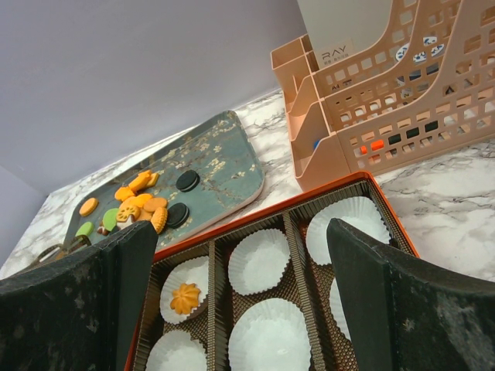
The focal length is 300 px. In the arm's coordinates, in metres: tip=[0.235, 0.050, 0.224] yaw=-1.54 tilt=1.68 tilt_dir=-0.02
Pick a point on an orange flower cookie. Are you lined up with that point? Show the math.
Orange flower cookie: pixel (184, 301)
Where the gripper would land if it went straight down: (347, 355)
Offset right in the picture ≈ -0.187 m
Offset up in the picture ≈ 0.090 m
Picture right, in the arm's axes = (cos(yaw), sin(yaw)) = (cos(-1.54), sin(-1.54)) = (0.031, -1.000)
Picture up, in the arm's axes = (-sin(yaw), cos(yaw)) = (1.000, 0.031)
Move = offset right × picture right + offset up × picture up = -0.187 × (0.031, -1.000) + 0.090 × (1.000, 0.031) = (0.084, 0.190) m
Target = tip + move = (0.235, 0.050) + (0.084, 0.190) = (0.319, 0.240) m
Distance to move = √(0.084² + 0.190²) = 0.208 m
Lined up (within 0.02 m)? 0.208 ≥ 0.02, so no
